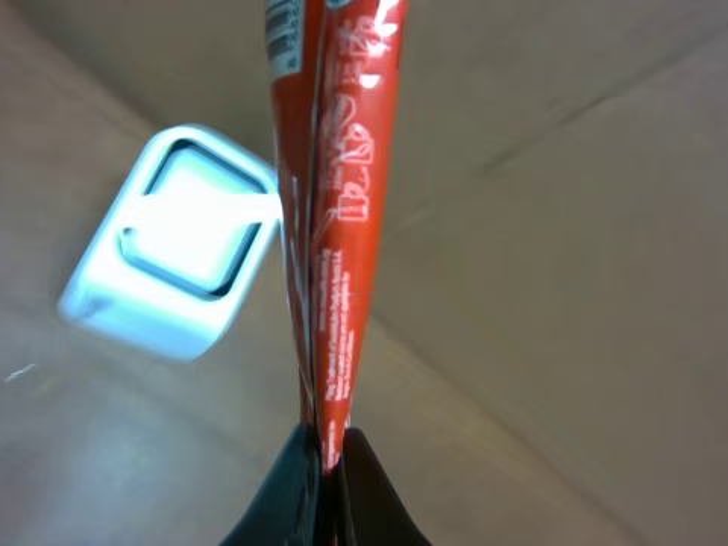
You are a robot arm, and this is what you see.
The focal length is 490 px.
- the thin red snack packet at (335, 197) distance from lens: 3.1 inches.
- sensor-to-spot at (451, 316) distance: 16.6 inches.
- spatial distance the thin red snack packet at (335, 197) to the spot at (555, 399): 16.7 inches.
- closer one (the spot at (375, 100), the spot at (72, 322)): The spot at (375, 100).
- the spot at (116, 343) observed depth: 12.2 inches.
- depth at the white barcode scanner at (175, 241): 11.1 inches.
